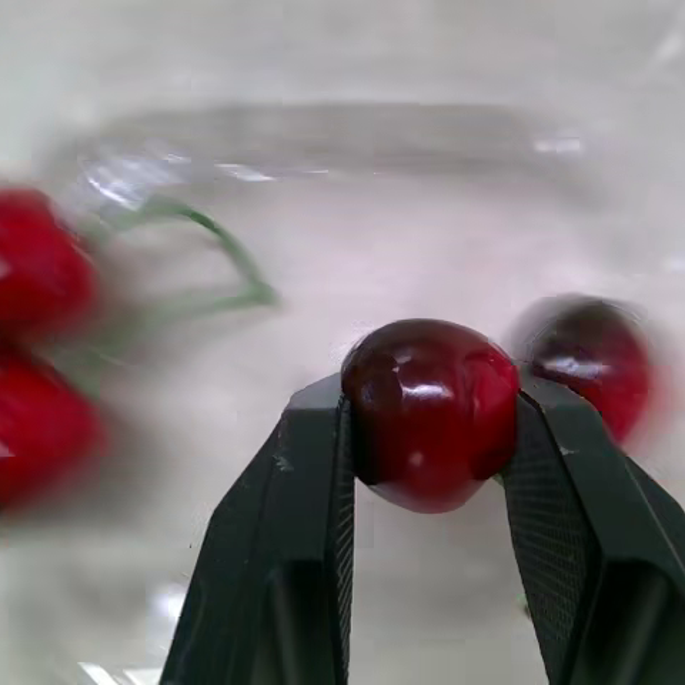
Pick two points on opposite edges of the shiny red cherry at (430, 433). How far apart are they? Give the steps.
Physical span: about 3.1 cm
Edge pixels: (430, 320), (430, 511)
Apparent span = 511 - 320 = 191 px
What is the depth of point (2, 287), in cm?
9.5
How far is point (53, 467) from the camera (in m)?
0.100
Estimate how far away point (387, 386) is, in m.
0.083
